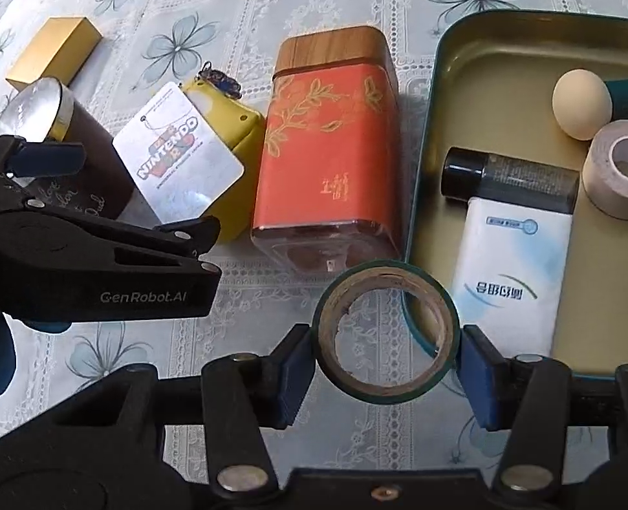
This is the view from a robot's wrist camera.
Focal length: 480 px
### Camera distance of point (534, 122)?
25.4 cm

### how far behind point (256, 138), depth-wise, is point (383, 4)?
8.7 cm

### What's the distance from my viewpoint to point (551, 461)?
5.9 cm

### Check if point (101, 172) is closer to camera than point (189, 88).
no

### Camera distance of point (191, 99)?
25.1 cm

### What distance is there between point (534, 122) and point (101, 172)?
28.1 cm

